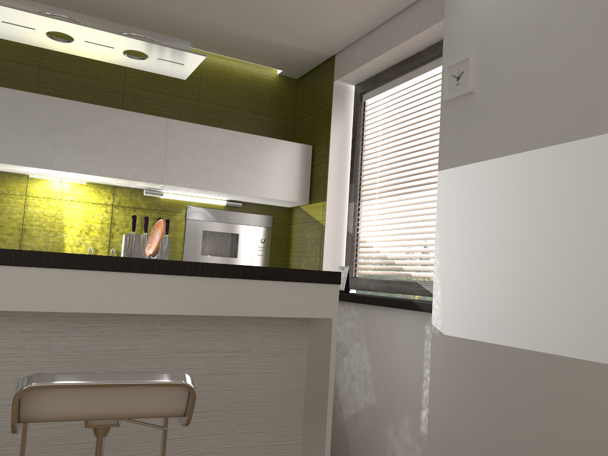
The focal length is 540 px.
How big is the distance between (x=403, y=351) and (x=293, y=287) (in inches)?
38.1

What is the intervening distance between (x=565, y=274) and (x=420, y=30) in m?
1.67

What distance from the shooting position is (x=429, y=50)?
3129mm

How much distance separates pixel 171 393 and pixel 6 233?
8.28 ft

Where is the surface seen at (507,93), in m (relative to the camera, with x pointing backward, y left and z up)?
(-2.23, -0.84, 0.55)

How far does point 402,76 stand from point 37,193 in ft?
7.90

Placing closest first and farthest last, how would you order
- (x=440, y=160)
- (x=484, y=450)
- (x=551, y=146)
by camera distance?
(x=551, y=146) < (x=484, y=450) < (x=440, y=160)

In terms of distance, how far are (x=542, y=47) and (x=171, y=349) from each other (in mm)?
1870

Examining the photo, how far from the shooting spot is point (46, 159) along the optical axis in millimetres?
3124

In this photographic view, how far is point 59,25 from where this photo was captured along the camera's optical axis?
2028mm

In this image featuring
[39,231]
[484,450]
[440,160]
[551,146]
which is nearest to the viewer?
[551,146]

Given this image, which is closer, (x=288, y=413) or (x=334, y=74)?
(x=288, y=413)

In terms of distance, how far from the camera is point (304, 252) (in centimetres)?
394

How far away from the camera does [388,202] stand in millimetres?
3396

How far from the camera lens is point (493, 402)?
214 centimetres

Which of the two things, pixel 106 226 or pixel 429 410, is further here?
pixel 106 226

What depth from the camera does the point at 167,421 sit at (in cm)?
164

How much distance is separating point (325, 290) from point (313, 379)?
412mm

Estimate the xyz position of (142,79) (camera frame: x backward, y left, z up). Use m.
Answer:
(-3.73, 1.12, 1.03)

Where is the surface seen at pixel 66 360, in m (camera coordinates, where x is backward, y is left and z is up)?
(-1.96, 0.86, -0.48)

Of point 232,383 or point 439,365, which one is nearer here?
point 232,383

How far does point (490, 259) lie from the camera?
2.22 m

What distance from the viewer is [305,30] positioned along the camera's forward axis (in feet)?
11.3
